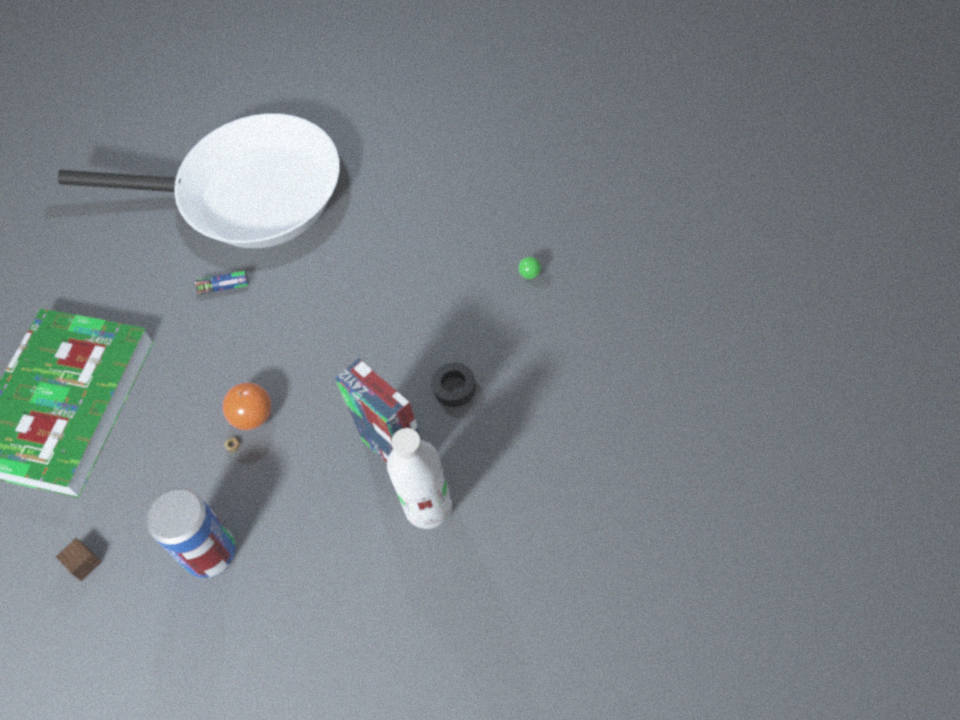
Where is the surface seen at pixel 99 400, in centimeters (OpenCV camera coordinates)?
(-48.9, 5.2, 132.9)

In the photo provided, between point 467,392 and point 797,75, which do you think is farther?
point 797,75

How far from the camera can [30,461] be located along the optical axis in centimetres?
129.3

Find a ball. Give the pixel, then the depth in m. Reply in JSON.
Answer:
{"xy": [529, 267], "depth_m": 1.381}

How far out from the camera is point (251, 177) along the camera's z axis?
1.540 m

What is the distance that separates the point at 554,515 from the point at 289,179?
659 mm

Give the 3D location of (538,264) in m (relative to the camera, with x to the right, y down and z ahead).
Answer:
(0.079, -0.128, 1.387)

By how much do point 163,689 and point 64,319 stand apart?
0.529m

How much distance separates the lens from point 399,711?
3.703 feet

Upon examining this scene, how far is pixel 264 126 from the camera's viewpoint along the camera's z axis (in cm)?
155.4

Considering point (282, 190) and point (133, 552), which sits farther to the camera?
point (282, 190)

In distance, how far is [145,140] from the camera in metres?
1.605

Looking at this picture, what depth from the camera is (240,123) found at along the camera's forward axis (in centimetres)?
154.8

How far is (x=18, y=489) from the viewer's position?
1313 mm

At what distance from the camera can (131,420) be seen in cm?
134.9

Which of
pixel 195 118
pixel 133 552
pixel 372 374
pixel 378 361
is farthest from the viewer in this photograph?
pixel 195 118

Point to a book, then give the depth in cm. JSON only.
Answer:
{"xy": [65, 398], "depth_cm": 133.6}

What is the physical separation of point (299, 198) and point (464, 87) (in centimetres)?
31.6

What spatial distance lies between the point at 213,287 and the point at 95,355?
180 mm
